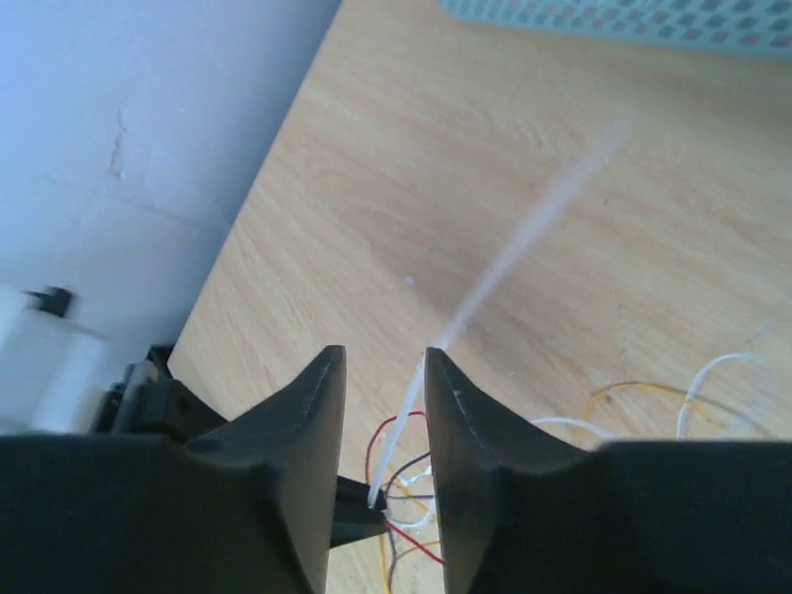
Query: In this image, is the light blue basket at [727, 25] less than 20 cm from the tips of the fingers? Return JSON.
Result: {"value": false}
